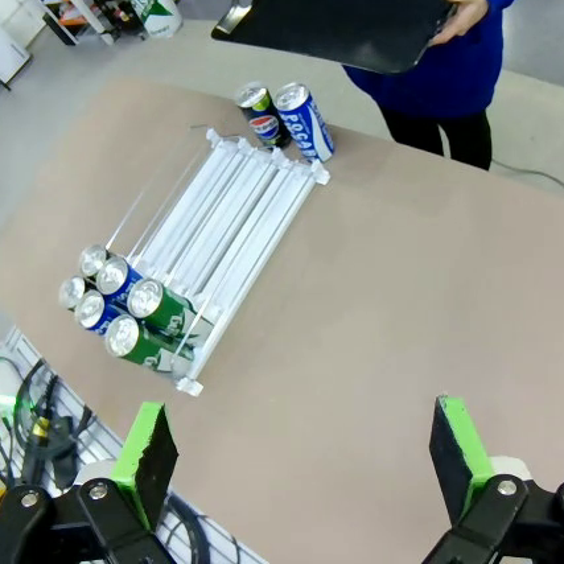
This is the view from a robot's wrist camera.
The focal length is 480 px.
Q1. What's the as-the-crow-flies distance from the tray @ 354,8 to the green can @ 167,312? Answer in cm. Round it. Digits only.
A1. 52

Q2. Determine whether the green can @ 167,312 is wider than 2.3 cm. Write 1 for yes and 0 for no.
A2. 1

Q3. Okay, the green can @ 167,312 versus the tray @ 354,8: which one's closer to the camera?
A3. green can

